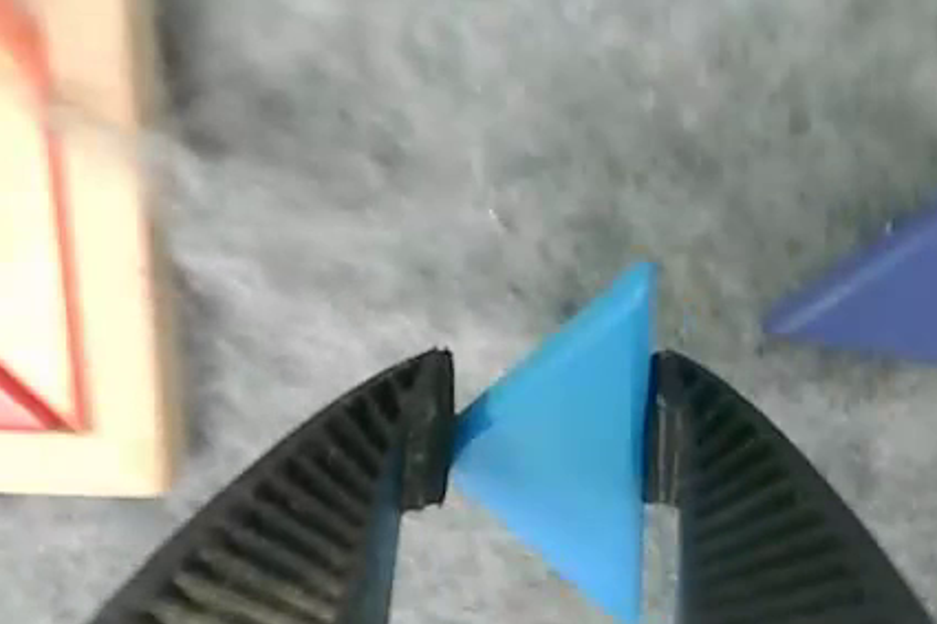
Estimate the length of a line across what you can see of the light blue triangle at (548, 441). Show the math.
Actual size ≈ 2.3 cm
Opposite edges: (453, 437), (643, 446)
Size in the image = √((643 - 453)² + (446 - 437)²) = 190 px
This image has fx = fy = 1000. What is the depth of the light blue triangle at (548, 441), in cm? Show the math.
Depth = focal length × actual size / size in the image = 1000 × 2.3 / 190 = 12.1 cm
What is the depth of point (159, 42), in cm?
13.0
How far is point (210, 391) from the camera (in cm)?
14.6
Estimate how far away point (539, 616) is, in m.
0.157
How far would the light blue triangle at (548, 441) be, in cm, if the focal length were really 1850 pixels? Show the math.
Depth = focal length × actual size / size in the image = 1850 × 2.3 / 190 = 22.4 cm
